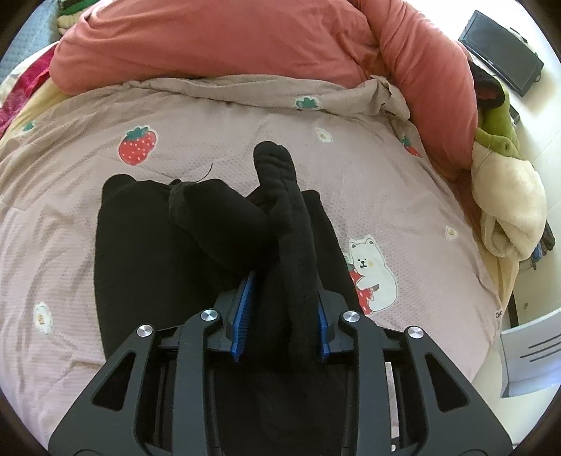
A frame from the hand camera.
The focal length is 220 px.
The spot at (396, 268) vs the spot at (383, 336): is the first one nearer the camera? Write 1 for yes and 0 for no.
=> 0
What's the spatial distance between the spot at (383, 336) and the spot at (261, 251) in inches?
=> 2.9 inches.
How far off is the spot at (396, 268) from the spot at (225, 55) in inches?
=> 15.1 inches.
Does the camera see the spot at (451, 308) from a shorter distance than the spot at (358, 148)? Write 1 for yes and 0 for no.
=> 1
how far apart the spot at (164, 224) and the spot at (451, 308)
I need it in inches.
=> 14.3 inches.
